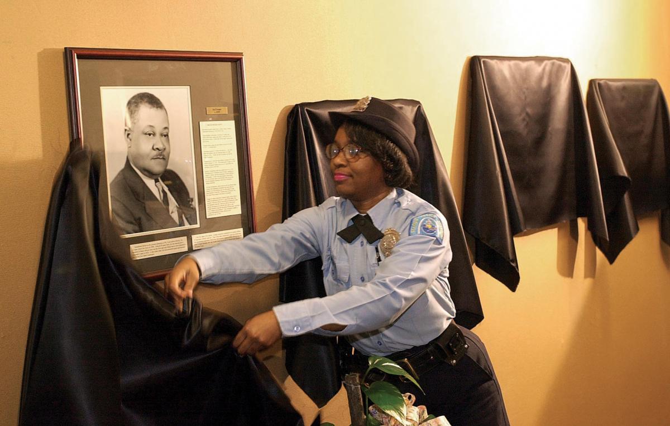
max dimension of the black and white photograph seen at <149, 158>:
1 ft.
